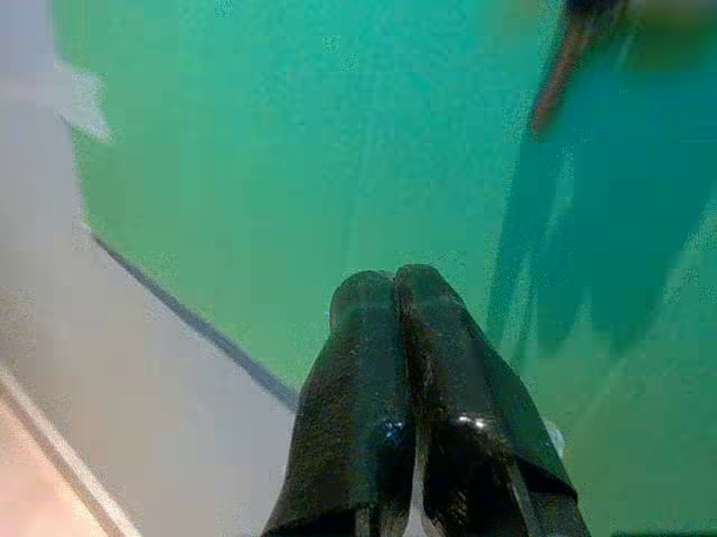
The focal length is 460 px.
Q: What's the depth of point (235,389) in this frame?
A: 12.9 in
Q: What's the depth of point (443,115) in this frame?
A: 6.3 in
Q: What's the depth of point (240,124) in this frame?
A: 8.9 in
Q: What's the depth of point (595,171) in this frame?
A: 5.3 in
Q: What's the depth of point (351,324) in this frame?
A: 2.9 in
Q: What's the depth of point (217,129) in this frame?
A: 9.4 in
